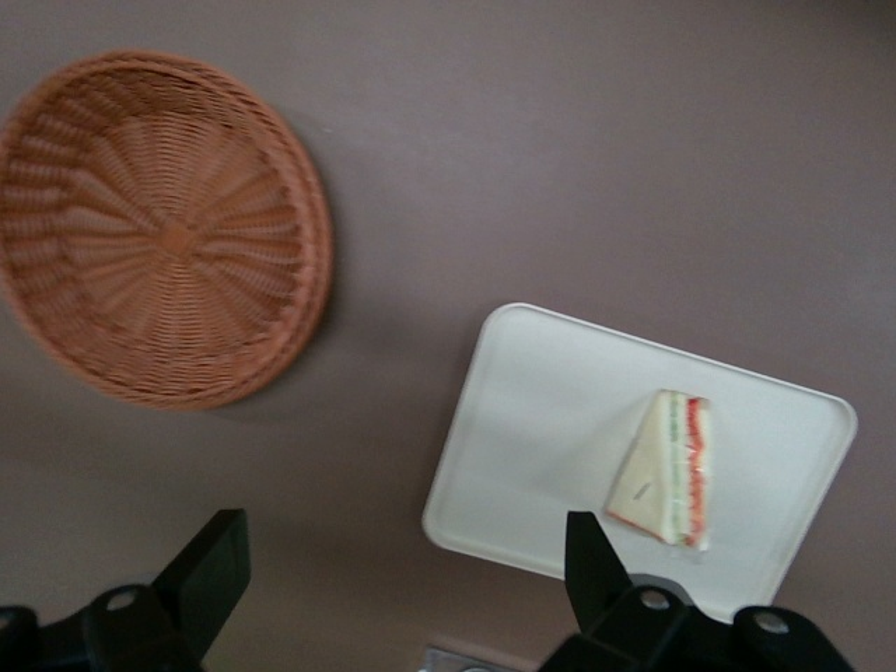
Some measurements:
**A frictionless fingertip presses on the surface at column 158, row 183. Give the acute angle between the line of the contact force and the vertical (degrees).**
3 deg

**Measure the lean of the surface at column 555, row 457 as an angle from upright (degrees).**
89 deg

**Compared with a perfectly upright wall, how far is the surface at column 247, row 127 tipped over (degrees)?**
31 deg

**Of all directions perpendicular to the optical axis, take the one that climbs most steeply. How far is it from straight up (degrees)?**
78 deg

